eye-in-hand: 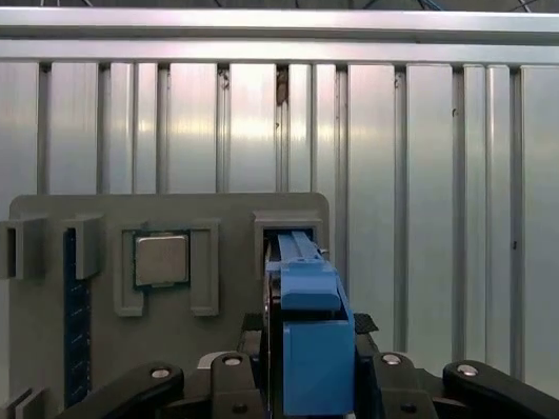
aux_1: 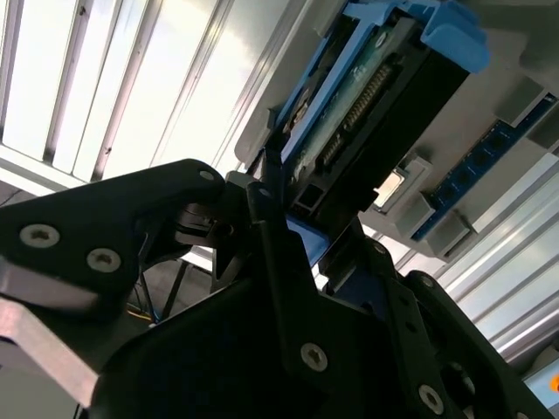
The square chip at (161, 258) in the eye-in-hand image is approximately 3 centimetres in width.
